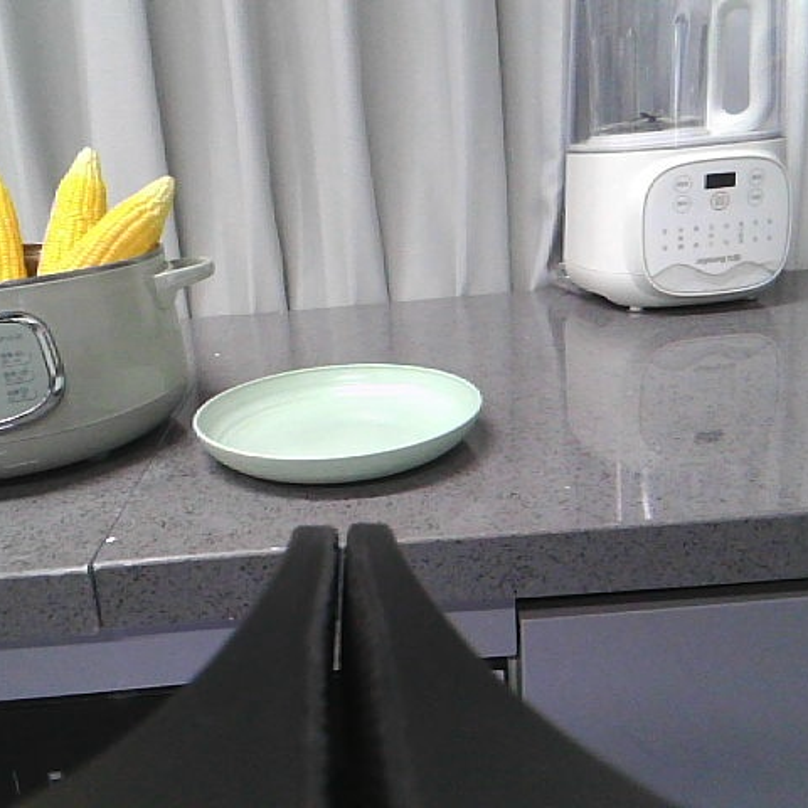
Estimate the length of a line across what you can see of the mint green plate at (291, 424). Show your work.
Actual span ≈ 19.0 cm
Edge pixels: (192, 424), (473, 424)
Span in the image = 473 - 192 = 281 px
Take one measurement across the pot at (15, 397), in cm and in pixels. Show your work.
Actual span ≈ 12.2 cm
Edge pixels: (7, 284), (22, 474)
Span in the image = √((22 - 7)² + (474 - 284)²) = 191 px
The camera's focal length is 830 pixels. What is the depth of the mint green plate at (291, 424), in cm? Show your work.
Distance = focal length · actual span / span in the image = 830 · 19.0 / 281 = 56.1 cm
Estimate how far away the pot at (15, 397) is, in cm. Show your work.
Distance = focal length · actual span / span in the image = 830 · 12.2 / 191 = 53.0 cm
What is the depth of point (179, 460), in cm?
57.6
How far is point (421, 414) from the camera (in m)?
0.592
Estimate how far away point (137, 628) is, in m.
0.460
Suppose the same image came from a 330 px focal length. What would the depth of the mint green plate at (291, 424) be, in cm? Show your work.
Distance = focal length · actual span / span in the image = 330 · 19.0 / 281 = 22.3 cm
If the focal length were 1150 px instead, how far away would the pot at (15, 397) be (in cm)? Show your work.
Distance = focal length · actual span / span in the image = 1150 · 12.2 / 191 = 73.5 cm
